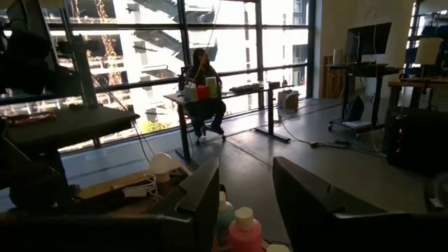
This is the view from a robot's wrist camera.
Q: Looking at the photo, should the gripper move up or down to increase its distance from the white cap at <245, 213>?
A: up
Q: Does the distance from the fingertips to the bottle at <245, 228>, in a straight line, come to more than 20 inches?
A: no
